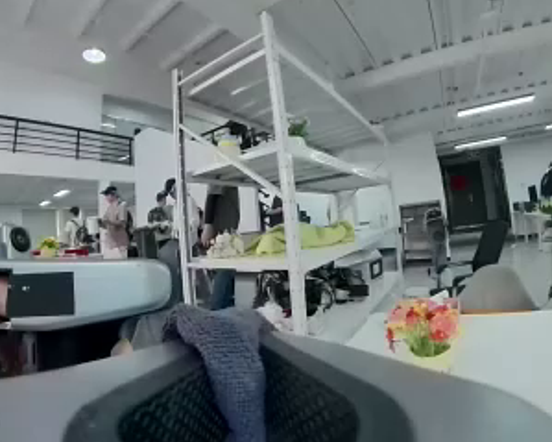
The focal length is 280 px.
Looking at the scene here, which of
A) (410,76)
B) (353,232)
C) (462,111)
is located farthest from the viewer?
(462,111)

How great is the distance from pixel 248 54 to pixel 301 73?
0.276 metres

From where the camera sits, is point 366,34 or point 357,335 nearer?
point 357,335

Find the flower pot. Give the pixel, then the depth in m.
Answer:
(423, 330), 0.565 m

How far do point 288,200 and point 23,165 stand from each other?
20.696 feet

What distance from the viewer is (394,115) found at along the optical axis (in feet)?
15.727

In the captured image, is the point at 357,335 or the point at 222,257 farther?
the point at 222,257

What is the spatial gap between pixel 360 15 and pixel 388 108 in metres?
2.530

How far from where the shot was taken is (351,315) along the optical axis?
1465 mm

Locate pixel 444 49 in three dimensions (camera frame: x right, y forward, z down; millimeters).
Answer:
(1969, 2619, -1899)

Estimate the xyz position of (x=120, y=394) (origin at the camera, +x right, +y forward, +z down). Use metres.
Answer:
(-0.039, 0.061, 0.047)

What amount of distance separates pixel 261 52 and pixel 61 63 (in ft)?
20.562

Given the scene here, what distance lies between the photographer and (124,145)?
6305 mm

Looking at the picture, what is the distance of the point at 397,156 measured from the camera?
5.901 m

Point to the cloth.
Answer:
[235, 417]

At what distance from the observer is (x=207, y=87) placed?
125.3cm

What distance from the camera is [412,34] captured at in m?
2.436

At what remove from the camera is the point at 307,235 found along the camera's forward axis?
54.89 inches

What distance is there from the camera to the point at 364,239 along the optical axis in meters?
1.592
